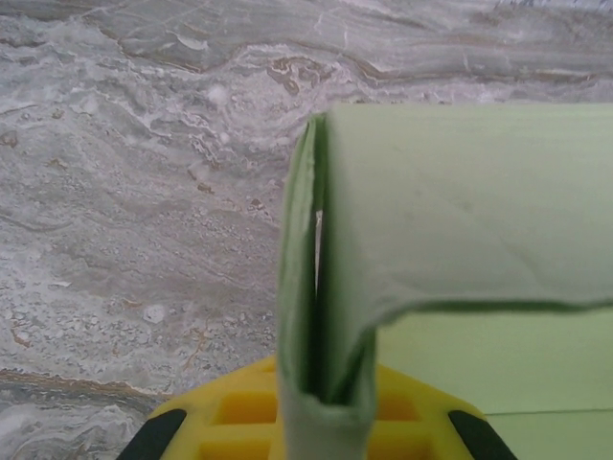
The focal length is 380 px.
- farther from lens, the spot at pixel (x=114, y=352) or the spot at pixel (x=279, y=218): the spot at pixel (x=279, y=218)
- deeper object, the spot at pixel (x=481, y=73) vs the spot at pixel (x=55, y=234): the spot at pixel (x=481, y=73)
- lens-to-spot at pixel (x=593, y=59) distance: 34.1 cm
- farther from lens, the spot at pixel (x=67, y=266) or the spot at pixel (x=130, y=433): the spot at pixel (x=67, y=266)
